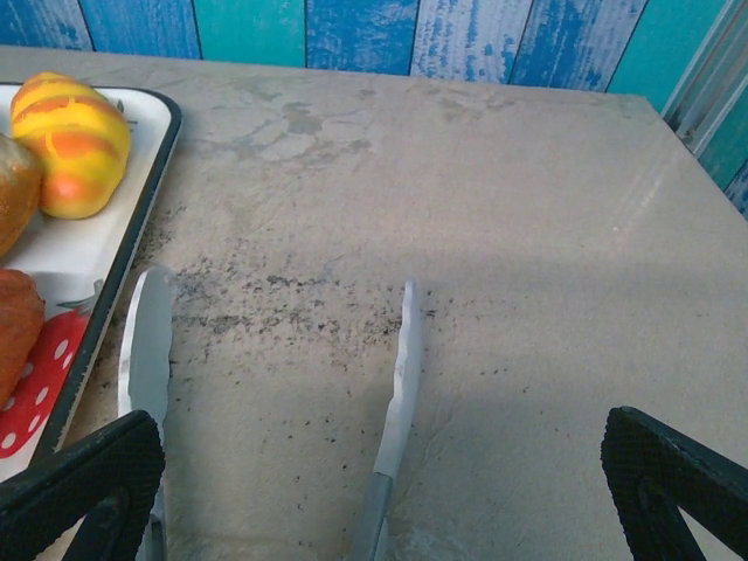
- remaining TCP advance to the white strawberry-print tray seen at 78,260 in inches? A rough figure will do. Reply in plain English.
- Looks like 5 inches.
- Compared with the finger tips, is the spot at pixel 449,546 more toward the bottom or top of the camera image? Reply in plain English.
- The spot at pixel 449,546 is closer to the bottom edge than the finger tips.
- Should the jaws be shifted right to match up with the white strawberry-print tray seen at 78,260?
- No.
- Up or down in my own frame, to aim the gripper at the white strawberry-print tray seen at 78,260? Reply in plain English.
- The gripper should go down.
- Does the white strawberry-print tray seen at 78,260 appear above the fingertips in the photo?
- Yes.
